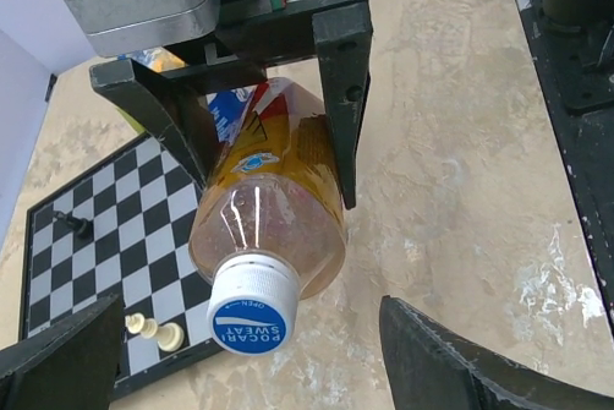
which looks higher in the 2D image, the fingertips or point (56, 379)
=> the fingertips
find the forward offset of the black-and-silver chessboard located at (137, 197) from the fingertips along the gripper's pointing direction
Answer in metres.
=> about 0.316 m
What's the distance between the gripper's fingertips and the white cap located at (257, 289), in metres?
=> about 0.008 m
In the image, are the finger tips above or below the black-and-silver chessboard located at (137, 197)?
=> below
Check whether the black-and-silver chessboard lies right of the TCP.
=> no
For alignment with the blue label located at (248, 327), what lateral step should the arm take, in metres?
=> 0.001 m left
